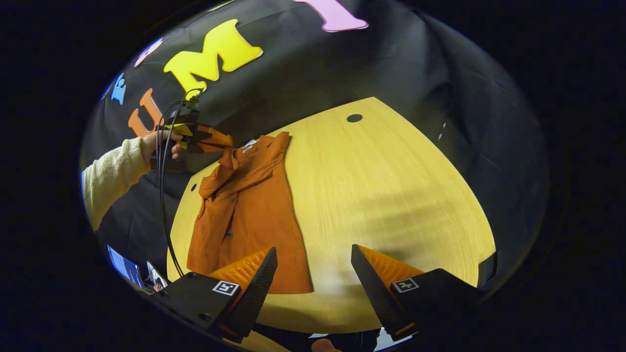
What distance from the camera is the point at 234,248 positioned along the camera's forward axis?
0.310 m

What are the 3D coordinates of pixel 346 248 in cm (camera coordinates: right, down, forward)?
(5.5, 13.0, 23.9)

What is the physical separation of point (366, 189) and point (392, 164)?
0.091 metres

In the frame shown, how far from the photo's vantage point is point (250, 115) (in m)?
0.538

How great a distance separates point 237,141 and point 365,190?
0.618 m

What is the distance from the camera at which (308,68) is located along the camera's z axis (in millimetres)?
400

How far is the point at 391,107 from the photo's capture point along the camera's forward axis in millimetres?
569

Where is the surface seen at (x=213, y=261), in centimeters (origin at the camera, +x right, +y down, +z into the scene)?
(-26.8, 24.6, 30.2)

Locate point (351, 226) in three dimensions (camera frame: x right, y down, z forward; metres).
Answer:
(0.066, 0.093, 0.261)

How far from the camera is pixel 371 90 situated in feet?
1.642

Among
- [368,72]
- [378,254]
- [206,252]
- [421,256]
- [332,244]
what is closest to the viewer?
[378,254]

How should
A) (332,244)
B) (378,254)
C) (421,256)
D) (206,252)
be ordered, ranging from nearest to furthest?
1. (378,254)
2. (421,256)
3. (332,244)
4. (206,252)

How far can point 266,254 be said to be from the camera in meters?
0.121

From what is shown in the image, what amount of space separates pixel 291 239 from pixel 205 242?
31.0cm

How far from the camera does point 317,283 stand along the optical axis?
0.698 feet

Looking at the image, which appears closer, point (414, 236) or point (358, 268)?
point (358, 268)

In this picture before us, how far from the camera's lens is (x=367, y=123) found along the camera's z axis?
43.1 centimetres

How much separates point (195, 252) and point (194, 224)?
130 mm

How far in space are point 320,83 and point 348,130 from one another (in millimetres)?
241

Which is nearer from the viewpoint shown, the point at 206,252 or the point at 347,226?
the point at 347,226

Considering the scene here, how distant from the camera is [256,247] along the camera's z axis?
0.963ft

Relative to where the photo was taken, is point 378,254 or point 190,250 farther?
point 190,250

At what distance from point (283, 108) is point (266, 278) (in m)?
0.609
